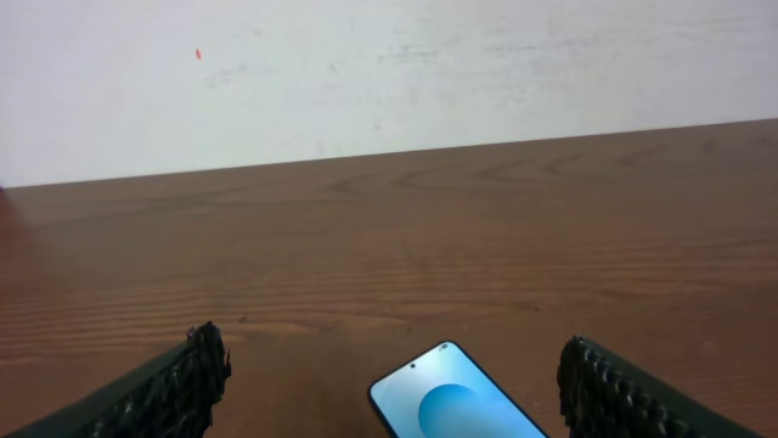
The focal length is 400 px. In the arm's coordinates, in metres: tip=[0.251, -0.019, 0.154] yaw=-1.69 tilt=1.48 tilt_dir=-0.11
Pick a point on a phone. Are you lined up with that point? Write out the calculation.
Phone: pixel (439, 399)
Spot straight below the gripper: below the image
Gap right in the image ~ 0.022 m
Gap up in the image ~ 0.091 m
Image right, in the arm's axes = (cos(yaw), sin(yaw)) = (cos(-1.69), sin(-1.69)) = (-0.119, -0.993)
Image up, in the arm's axes = (-sin(yaw), cos(yaw)) = (0.993, -0.119)
Move = gap right * image right + gap up * image up = 0.022 * (-0.119, -0.993) + 0.091 * (0.993, -0.119) = (0.088, -0.033) m
Target = tip + move = (0.251, -0.019) + (0.088, -0.033) = (0.339, -0.052) m
Distance to move = sqrt(0.088**2 + (-0.033)**2) = 0.094 m
Lined up (within 0.02 m)? 0.094 >= 0.02, so no
